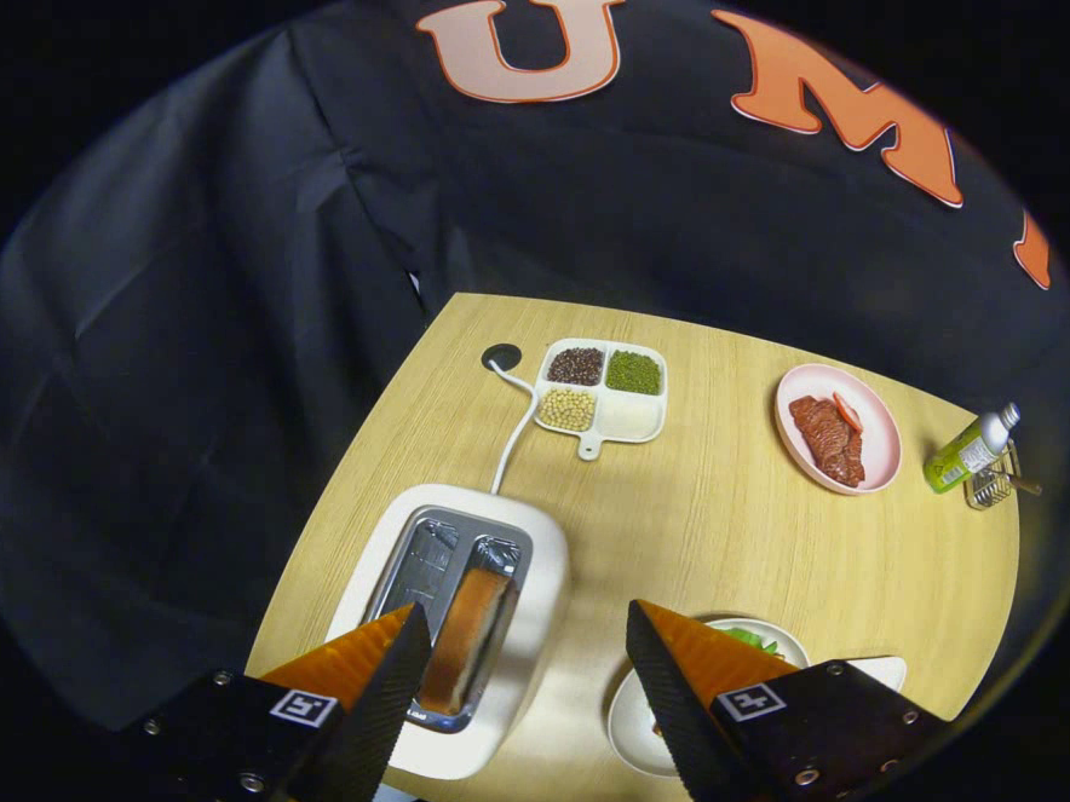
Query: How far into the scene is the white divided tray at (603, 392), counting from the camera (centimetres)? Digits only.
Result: 47.0
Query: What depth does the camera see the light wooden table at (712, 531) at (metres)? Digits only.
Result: 0.377
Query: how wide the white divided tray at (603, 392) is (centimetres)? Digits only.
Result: 16.3
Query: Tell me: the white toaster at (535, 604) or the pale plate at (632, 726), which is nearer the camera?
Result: white toaster
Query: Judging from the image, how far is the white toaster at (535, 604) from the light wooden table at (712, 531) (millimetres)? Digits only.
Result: 253
